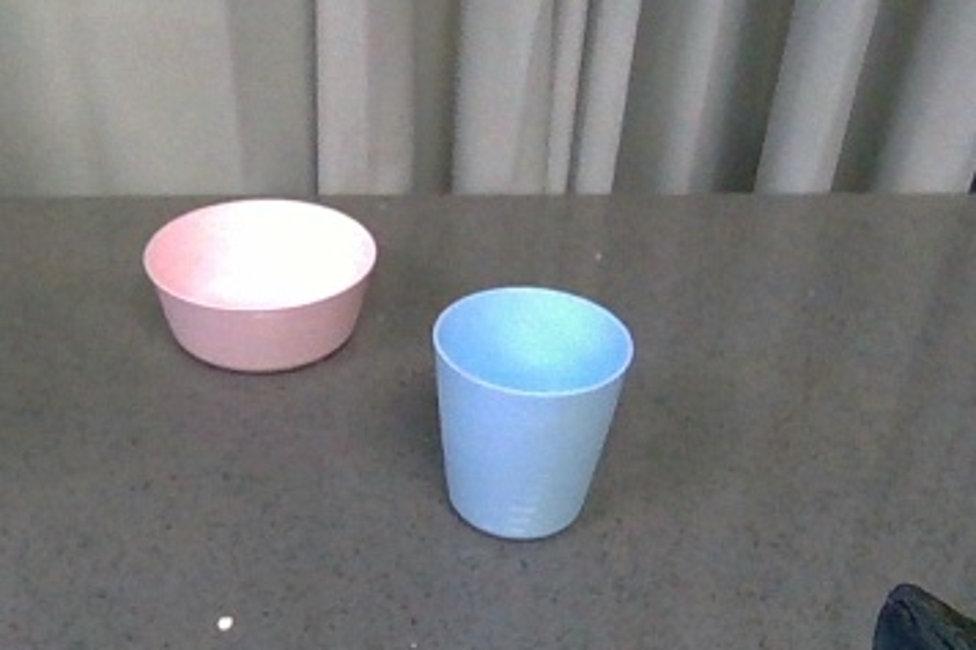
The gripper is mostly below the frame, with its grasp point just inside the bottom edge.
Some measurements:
Fingertips: closer than 200 mm to the cup at pixel <533, 360>? no
